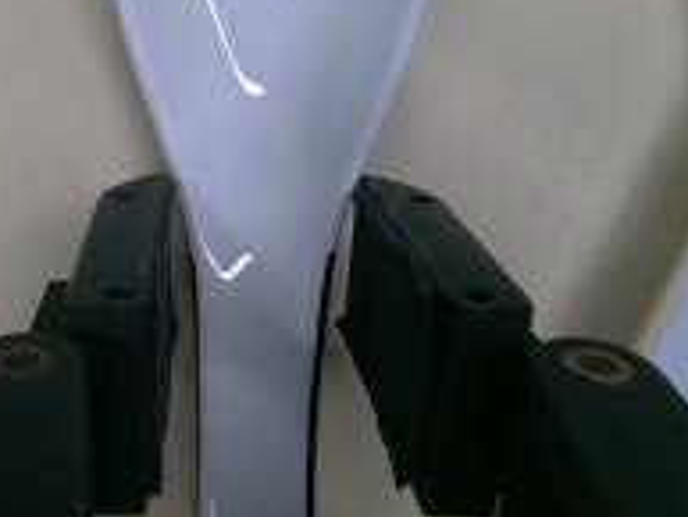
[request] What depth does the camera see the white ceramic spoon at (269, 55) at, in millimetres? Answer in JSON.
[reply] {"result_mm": 140}
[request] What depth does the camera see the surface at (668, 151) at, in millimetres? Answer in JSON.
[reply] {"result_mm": 175}
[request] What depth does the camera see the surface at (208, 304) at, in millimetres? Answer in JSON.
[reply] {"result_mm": 129}
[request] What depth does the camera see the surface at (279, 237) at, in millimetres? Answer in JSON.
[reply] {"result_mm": 134}
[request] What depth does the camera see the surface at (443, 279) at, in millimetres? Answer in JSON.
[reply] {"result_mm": 86}
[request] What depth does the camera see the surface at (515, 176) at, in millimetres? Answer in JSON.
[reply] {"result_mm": 167}
